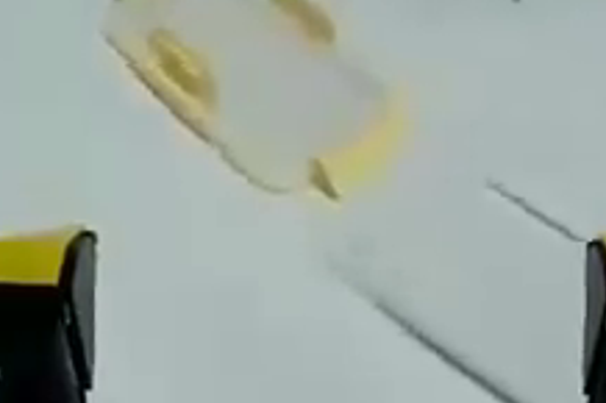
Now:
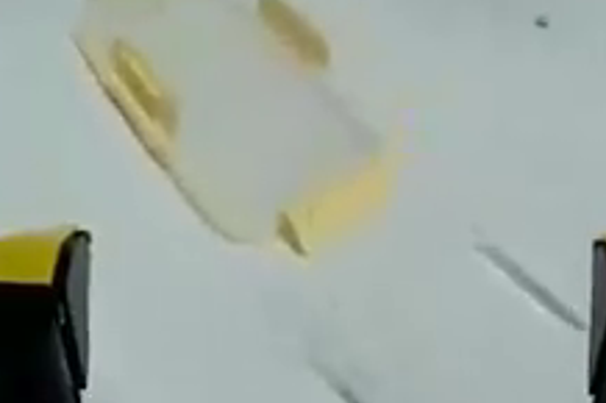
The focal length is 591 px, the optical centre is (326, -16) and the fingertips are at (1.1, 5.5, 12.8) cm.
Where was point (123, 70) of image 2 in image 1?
[162, 57]
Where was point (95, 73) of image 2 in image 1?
[130, 62]
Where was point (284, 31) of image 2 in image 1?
[296, 15]
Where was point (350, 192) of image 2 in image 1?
[368, 145]
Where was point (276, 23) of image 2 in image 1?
[289, 8]
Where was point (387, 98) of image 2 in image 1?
[392, 69]
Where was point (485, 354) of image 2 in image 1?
[503, 269]
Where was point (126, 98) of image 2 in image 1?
[162, 81]
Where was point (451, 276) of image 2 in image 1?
[468, 210]
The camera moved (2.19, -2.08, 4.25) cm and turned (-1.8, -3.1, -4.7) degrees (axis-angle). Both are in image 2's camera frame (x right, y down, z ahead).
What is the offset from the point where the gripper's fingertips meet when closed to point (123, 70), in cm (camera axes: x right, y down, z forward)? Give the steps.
In image 1: (162, 57)
Lens distortion: small
With the camera's turn undone = (162, 57) rotated by (1.8, 3.1, 4.7) degrees = (192, 25)
Disparity in x = 192 − 123 = 69 px
Pixels from centre = 192 − 326 = -134 px
Depth = (focal length × move right − pixels from centre × move ahead) / disparity = (591 × 2.19 − (-134) × 4.25) / 69 = (1294.29 − (-569.5)) / 69 = 1863.79 / 69 = 27.0 cm
Right of the camera ≈ -9.8 cm
Down from the camera ≈ 4.1 cm
Offset = (right, down, depth) − fingertips = (-9.8, 4.1, 27.0) − (1.1, 5.5, 12.8) = (-10.9, -1.4, 14.2) cm
Between the fingers? no
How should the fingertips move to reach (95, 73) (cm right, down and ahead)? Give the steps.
In image 1: (130, 62)
Lens distortion: large, but it has little effect on this depth
With the camera's turn undone = (130, 62) rotated by (1.8, 3.1, 4.7) degrees = (161, 27)
Disparity in x = 161 − 95 = 66 px
Pixels from centre = 161 − 326 = -165 px
Depth = (focal length × move right − pixels from centre × move ahead) / disparity = (591 × 2.19 − (-165) × 4.25) / 66 = (1294.29 − (-701.25)) / 66 = 1995.54 / 66 = 30.2 cm
Right of the camera ≈ -12.6 cm
Down from the camera ≈ 4.9 cm
Offset = (right, down, depth) − fingertips = (-12.6, 4.9, 30.2) − (1.1, 5.5, 12.8) = (-13.7, -0.6, 17.4) cm
Between the fingers? no
